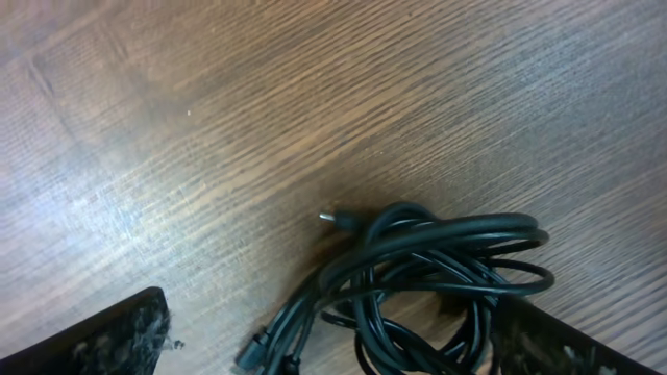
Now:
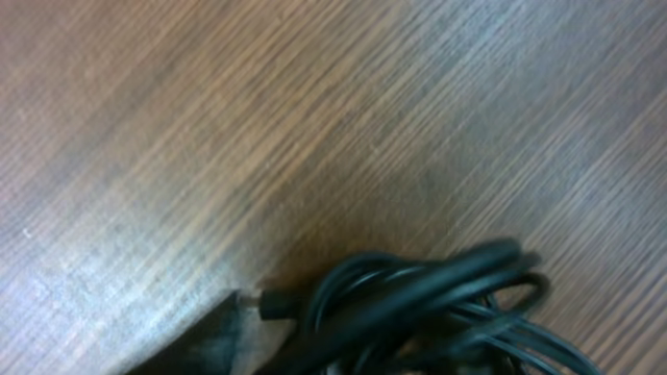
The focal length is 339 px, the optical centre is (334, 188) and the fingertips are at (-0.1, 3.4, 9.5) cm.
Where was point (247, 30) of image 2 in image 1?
[383, 17]
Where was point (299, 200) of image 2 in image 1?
[380, 149]
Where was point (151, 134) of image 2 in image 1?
[294, 70]
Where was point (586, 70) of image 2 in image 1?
[619, 123]
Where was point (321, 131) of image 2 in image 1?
[411, 106]
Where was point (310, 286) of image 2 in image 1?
[367, 215]
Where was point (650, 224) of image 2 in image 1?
[631, 254]
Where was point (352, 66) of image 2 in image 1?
[448, 66]
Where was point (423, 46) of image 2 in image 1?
[504, 67]
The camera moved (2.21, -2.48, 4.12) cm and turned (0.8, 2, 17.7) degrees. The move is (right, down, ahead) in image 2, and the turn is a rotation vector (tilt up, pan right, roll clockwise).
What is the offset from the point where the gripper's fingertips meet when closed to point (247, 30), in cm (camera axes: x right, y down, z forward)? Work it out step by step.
Match in image 1: (383, 17)
Lens distortion: small
With the camera's turn undone = (383, 17) rotated by (-0.8, -2, -17.7) degrees = (318, 18)
Disparity in x = 318 - 247 = 71 px
Pixels from centre = 318 - 334 = -16 px
Depth = (focal length * move right - pixels from centre * move ahead) / disparity = (339 * 2.21 - (-16) * 4.12) / 71 = (749.19 - (-65.92)) / 71 = 815.11 / 71 = 11.5 cm
Right of the camera = (x - centre x) * depth / focal length = (247 - 334) * 11.5 / 339 = -3.0 cm
Down from the camera = (y - centre y) * depth / focal length = (30 - 188) * 11.5 / 339 = -5.4 cm
From the fingertips = (right, down, depth) - fingertips = (-3.0, -5.4, 11.5) - (-0.1, 3.4, 9.5) = (-2.9, -8.8, 2.0) cm
Between the fingers? no
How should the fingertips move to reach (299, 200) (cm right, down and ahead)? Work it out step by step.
Match in image 1: (380, 149)
Lens distortion: small
With the camera's turn undone = (380, 149) rotated by (-0.8, -2, -17.7) degrees = (355, 144)
Disparity in x = 355 - 299 = 56 px
Pixels from centre = 355 - 334 = 21 px
Depth = (focal length * move right - pixels from centre * move ahead) / disparity = (339 * 2.21 - 21 * 4.12) / 56 = (749.19 - 86.52) / 56 = 662.67 / 56 = 11.8 cm
Right of the camera = (x - centre x) * depth / focal length = (299 - 334) * 11.8 / 339 = -1.2 cm
Down from the camera = (y - centre y) * depth / focal length = (200 - 188) * 11.8 / 339 = 0.4 cm
From the fingertips = (right, down, depth) - fingertips = (-1.2, 0.4, 11.8) - (-0.1, 3.4, 9.5) = (-1.1, -3.0, 2.3) cm
Between the fingers? no
